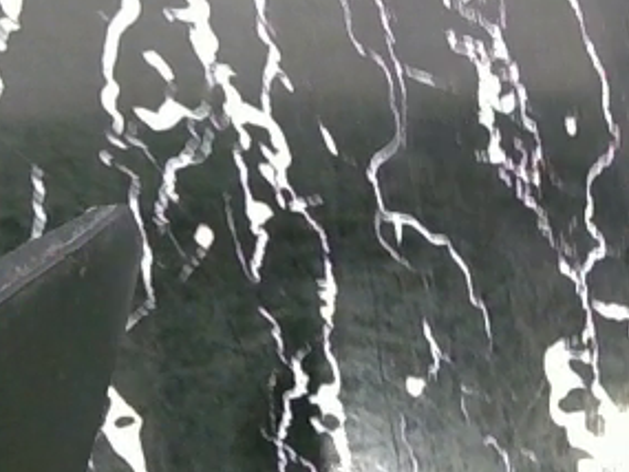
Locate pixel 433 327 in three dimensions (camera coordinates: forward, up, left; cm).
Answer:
(31.4, -3.3, -4.3)

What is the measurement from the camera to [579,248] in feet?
1.089

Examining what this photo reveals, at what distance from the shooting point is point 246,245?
311 millimetres

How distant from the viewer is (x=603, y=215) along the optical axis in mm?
338

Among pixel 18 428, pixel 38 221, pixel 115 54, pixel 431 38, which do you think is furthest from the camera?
pixel 431 38

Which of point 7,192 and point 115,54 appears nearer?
point 7,192

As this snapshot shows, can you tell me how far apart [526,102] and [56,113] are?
0.598 ft

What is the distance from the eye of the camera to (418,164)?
0.331 m

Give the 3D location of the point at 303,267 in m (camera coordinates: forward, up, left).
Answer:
(0.312, -0.011, 0.003)

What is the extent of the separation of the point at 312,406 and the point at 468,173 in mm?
107

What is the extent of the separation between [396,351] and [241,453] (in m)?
0.062

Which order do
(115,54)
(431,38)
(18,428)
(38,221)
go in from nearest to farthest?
1. (18,428)
2. (38,221)
3. (115,54)
4. (431,38)

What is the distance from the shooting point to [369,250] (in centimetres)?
31.8

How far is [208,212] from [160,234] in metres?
0.018

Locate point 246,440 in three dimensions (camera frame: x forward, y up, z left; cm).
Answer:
(29.4, -6.6, 2.2)

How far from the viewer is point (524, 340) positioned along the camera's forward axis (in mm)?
318

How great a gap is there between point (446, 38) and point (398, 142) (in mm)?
53

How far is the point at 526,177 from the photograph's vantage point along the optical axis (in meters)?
0.337

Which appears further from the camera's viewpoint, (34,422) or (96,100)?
(96,100)

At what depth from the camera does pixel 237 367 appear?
299mm

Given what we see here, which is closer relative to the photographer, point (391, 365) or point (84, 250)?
point (84, 250)

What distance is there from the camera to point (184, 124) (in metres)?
0.319

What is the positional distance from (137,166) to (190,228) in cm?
2.9
